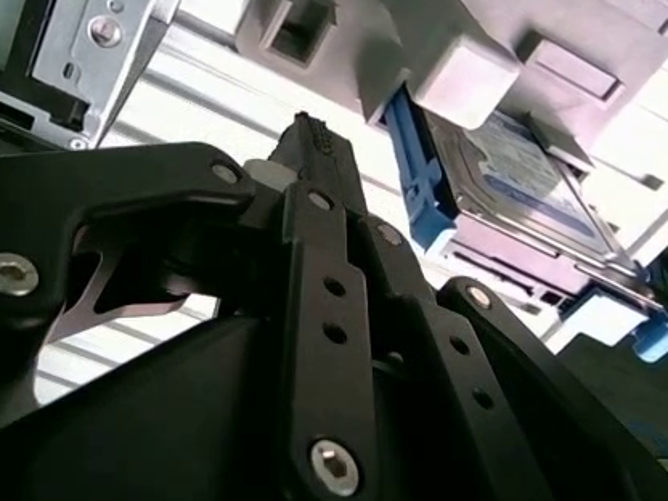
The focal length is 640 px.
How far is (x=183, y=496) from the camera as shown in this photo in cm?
6.3

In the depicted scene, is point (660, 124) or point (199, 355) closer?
point (199, 355)

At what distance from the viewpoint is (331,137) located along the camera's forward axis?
0.156m

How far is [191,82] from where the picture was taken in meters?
0.361

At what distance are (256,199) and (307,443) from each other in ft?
0.205

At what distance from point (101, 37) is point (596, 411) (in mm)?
157

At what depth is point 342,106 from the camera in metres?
0.373

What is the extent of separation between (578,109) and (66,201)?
1.138 feet

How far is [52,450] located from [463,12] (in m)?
0.221

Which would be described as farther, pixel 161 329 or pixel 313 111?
pixel 161 329

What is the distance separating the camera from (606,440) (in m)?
0.099

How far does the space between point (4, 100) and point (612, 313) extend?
0.238 metres

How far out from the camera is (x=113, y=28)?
0.575 ft

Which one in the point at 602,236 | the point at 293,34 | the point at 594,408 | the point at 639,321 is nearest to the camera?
the point at 594,408

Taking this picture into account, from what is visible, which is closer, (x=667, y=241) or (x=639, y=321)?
(x=639, y=321)

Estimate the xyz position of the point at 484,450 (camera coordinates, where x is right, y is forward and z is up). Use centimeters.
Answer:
(1.7, 7.8, -2.3)

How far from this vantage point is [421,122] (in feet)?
0.984

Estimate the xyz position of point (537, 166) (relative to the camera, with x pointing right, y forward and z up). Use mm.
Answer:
(100, 324, 42)

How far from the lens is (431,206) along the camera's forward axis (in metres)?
0.240

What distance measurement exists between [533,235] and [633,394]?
1.667 metres

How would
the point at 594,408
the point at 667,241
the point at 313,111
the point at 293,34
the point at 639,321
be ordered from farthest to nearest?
1. the point at 667,241
2. the point at 313,111
3. the point at 293,34
4. the point at 639,321
5. the point at 594,408

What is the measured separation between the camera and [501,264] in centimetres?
25.4

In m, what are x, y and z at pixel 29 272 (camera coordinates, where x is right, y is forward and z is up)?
(-0.036, 0.073, -0.003)
